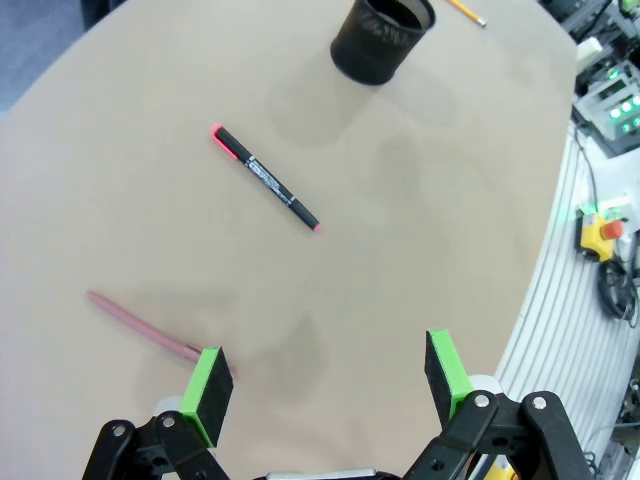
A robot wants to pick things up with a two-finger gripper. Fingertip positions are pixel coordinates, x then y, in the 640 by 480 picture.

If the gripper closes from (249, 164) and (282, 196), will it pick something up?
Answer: No

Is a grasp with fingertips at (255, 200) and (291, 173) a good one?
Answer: Yes

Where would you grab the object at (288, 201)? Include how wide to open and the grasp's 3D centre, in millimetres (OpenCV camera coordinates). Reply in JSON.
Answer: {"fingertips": [[253, 190], [277, 168]], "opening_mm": 32, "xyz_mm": [-51, -64, 327]}

